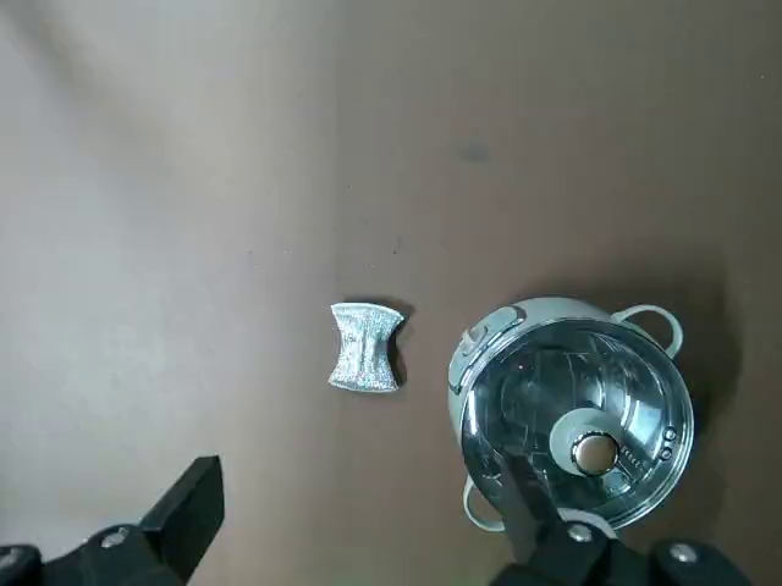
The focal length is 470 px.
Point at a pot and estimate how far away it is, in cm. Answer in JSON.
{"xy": [560, 383], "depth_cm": 59.6}
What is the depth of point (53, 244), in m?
0.63
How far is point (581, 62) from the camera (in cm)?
56.4
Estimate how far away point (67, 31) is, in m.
0.59
